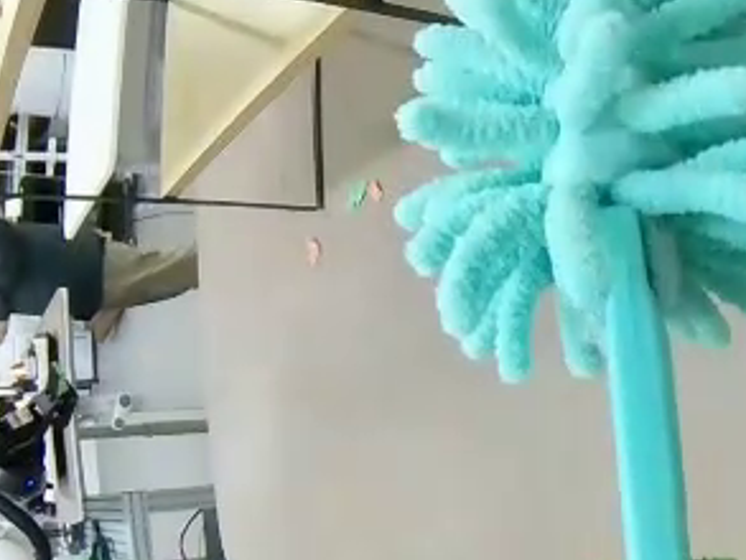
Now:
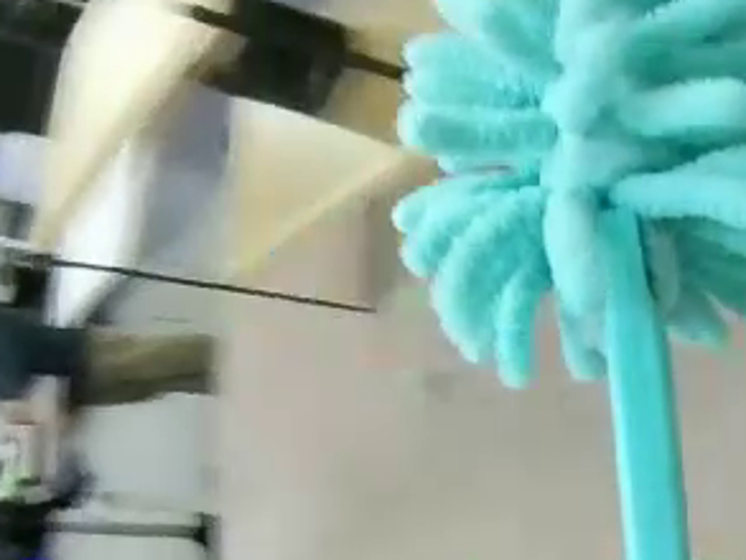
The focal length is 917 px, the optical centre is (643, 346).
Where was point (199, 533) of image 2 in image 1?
hidden
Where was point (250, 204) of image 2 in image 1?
[183, 122]
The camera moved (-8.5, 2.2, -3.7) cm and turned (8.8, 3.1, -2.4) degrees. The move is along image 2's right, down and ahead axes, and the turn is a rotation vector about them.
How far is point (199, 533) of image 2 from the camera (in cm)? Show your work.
Match in image 1: hidden, so can't triangulate
Depth ≈ 309.1 cm
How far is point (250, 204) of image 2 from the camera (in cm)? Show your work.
Match in image 1: (183, 122)
Lens distortion: too large to triangulate
Depth ≈ 73.8 cm
